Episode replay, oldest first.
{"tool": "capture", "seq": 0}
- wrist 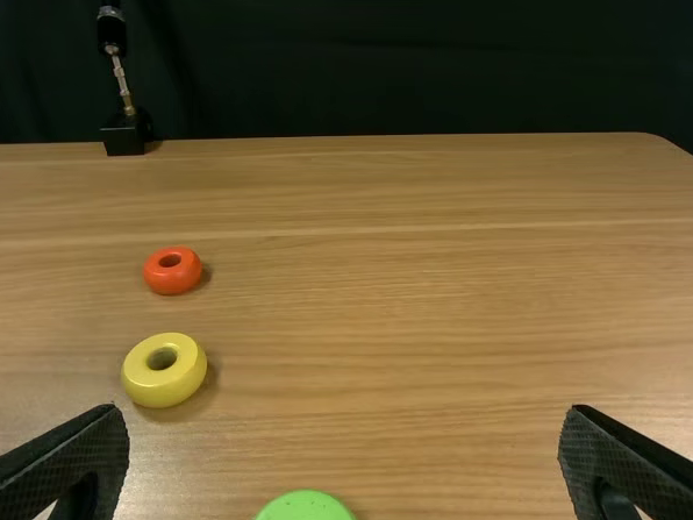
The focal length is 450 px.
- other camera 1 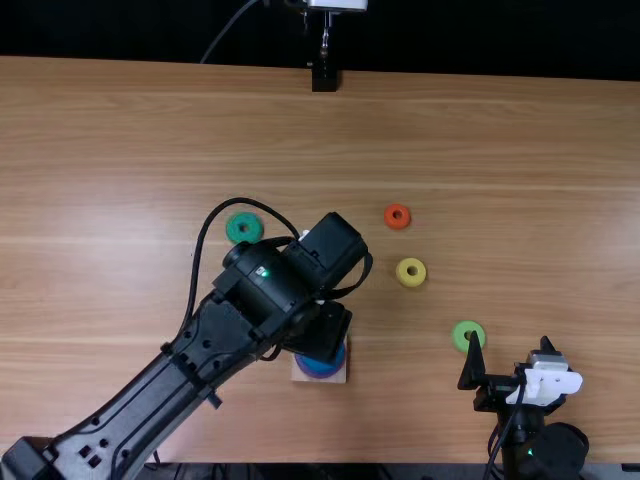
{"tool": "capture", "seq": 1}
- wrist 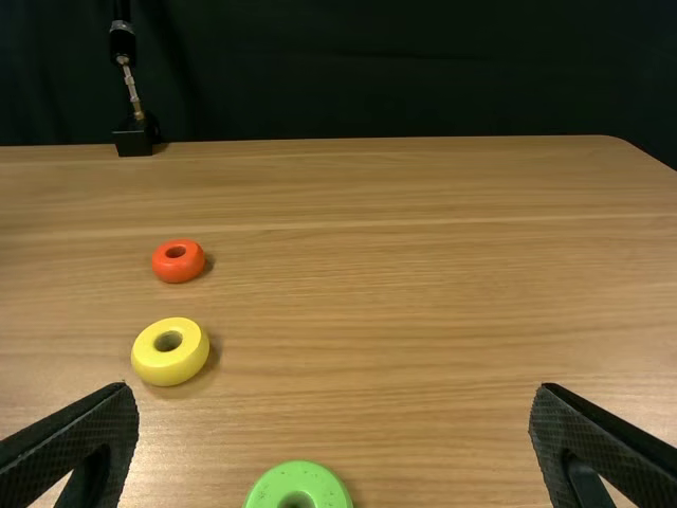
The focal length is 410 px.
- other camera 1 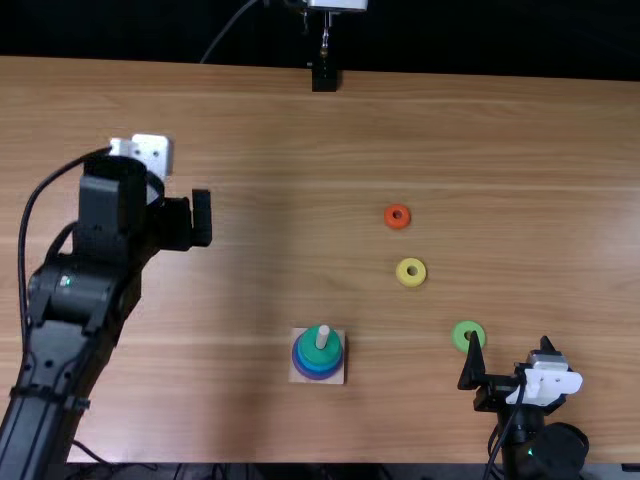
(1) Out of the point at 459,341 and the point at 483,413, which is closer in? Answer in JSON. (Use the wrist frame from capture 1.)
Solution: {"estimate": "point at 483,413"}
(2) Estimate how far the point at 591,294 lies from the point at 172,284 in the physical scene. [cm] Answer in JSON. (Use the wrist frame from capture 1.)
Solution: {"estimate_cm": 35}
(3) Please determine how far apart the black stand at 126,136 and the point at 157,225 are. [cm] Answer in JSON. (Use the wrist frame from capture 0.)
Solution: {"estimate_cm": 19}
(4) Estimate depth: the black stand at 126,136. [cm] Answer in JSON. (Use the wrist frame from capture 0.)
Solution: {"estimate_cm": 54}
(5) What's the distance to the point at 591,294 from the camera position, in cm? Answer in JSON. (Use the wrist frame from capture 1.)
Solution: {"estimate_cm": 33}
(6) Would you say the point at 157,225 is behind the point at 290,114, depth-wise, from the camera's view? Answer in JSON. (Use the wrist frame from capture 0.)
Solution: {"estimate": false}
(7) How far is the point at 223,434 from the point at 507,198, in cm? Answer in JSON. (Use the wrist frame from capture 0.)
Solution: {"estimate_cm": 36}
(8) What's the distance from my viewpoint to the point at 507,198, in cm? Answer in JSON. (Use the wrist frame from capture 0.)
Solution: {"estimate_cm": 47}
